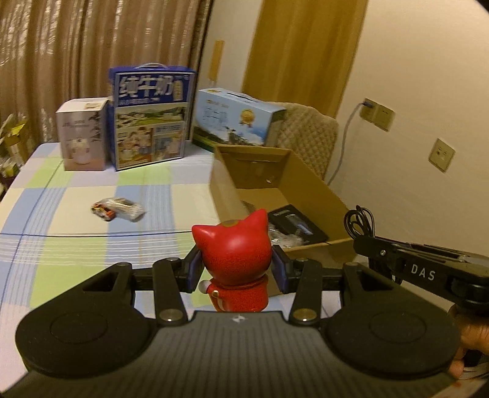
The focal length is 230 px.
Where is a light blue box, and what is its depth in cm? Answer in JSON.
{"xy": [235, 119], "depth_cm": 68.6}
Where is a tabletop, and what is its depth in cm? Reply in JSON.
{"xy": [76, 214], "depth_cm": 42.0}
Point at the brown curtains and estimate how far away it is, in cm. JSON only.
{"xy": [91, 46], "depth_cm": 101.0}
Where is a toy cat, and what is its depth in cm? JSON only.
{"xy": [237, 245], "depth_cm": 12.6}
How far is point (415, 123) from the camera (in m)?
0.621
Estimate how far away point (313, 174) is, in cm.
51.4
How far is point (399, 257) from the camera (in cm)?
13.7
